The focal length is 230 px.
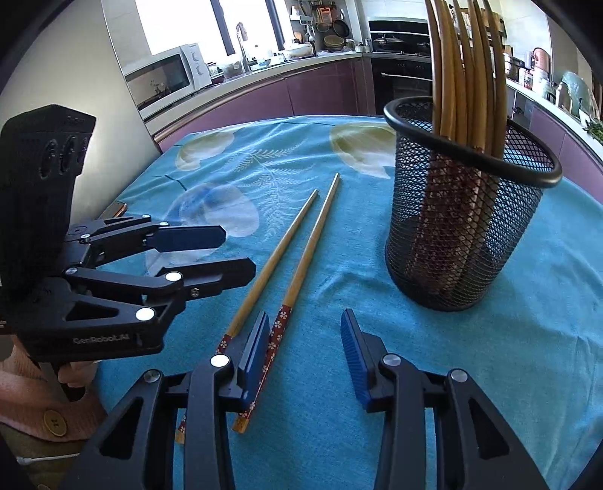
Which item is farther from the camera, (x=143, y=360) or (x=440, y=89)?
(x=143, y=360)

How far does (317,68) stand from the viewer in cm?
104.5

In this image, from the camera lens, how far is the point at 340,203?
0.189 metres

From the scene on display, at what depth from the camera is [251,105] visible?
0.759 meters

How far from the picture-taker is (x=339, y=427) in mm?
91

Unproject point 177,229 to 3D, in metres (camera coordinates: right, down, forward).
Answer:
(-0.087, -0.022, 0.143)

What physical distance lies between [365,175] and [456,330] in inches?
6.33

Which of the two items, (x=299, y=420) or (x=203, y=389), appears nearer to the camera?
(x=203, y=389)

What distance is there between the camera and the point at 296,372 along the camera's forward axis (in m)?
0.113

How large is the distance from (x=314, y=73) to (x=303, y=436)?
5.016 feet

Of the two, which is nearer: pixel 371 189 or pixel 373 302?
pixel 373 302

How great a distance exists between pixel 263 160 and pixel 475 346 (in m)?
0.280

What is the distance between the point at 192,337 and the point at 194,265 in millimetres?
62

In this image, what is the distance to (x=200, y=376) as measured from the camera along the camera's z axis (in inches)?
2.61

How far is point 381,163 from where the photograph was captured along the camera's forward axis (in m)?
0.217

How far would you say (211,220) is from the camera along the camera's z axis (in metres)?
0.211

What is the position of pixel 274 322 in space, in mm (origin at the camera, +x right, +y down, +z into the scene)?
(-17, 36, 132)
